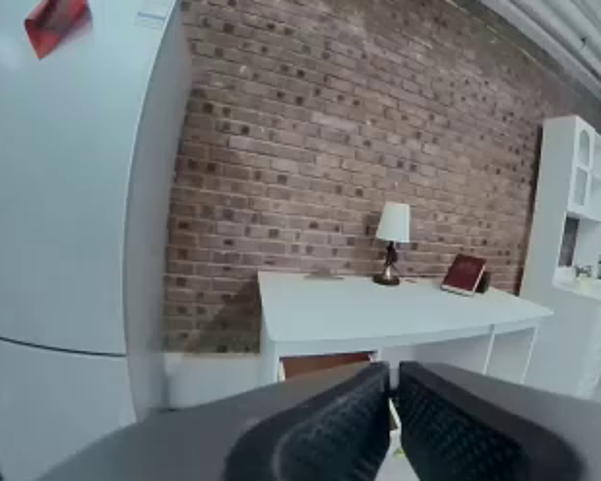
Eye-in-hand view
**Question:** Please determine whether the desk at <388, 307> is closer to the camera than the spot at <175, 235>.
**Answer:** yes

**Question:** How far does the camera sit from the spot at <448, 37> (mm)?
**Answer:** 1265 millimeters.

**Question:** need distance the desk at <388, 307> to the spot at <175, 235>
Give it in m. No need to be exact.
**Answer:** roughly 0.88 meters

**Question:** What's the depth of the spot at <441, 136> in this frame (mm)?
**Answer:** It's about 1365 millimeters away.

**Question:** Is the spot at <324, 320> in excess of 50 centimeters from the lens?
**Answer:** yes

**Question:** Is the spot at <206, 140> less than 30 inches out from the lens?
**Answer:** no

